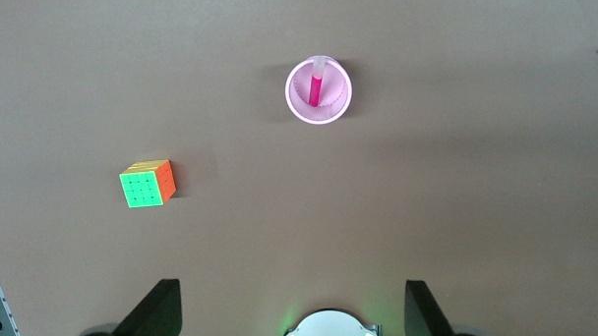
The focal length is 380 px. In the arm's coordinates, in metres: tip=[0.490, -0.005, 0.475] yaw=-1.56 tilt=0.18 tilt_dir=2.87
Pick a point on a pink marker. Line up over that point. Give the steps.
Pink marker: pixel (320, 61)
Spot straight below the gripper: (326, 121)
Error right in the image ≈ -0.004 m
Error up in the image ≈ 0.097 m
Image right, in the arm's axes = (cos(yaw), sin(yaw)) = (cos(-1.56), sin(-1.56)) = (0.011, -1.000)
Image up, in the arm's axes = (-sin(yaw), cos(yaw)) = (1.000, 0.011)
Move = error right × image right + error up × image up = -0.004 × (0.011, -1.000) + 0.097 × (1.000, 0.011) = (0.097, 0.005) m
Target = tip + move = (0.490, -0.005) + (0.097, 0.005) = (0.587, 0.000) m
Distance to move = √(0.097² + 0.005²) = 0.097 m
Lined up to begin with (within 0.02 m)? 0.097 ≥ 0.02, so no
